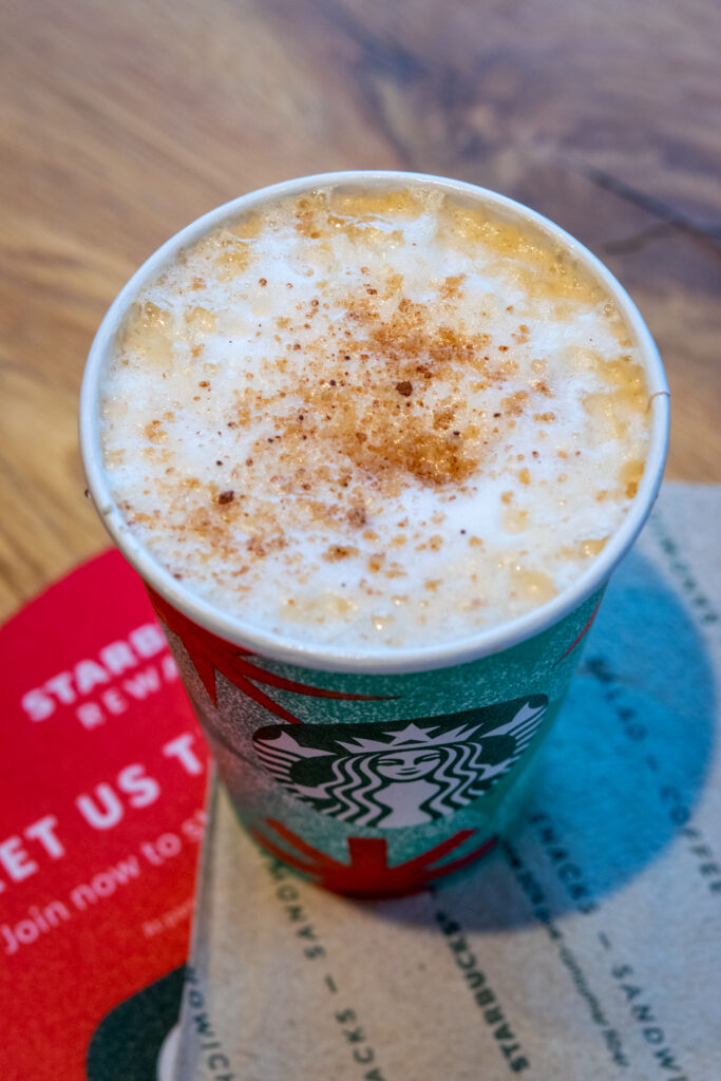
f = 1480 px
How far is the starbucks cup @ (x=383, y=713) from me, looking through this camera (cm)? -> 23.1
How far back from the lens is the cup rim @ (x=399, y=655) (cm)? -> 21.7
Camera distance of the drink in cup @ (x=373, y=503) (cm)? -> 24.0
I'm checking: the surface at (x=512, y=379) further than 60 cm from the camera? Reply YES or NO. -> NO.
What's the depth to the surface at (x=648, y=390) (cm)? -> 24.3
